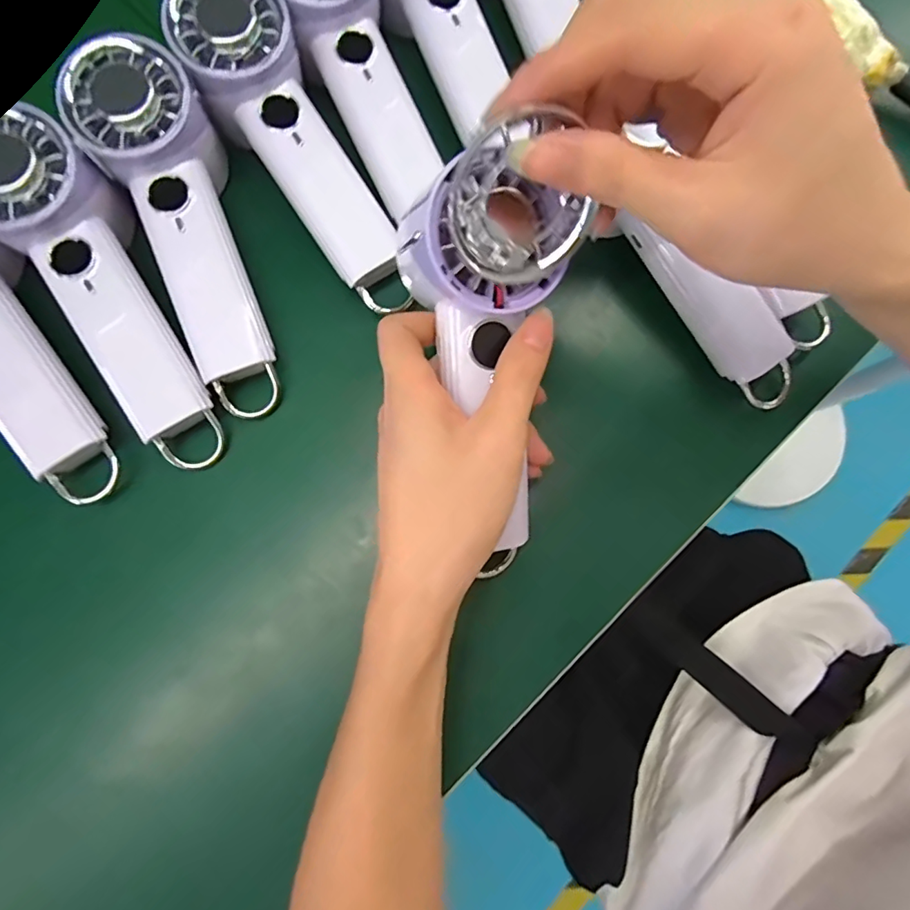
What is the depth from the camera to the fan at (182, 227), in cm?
28.1
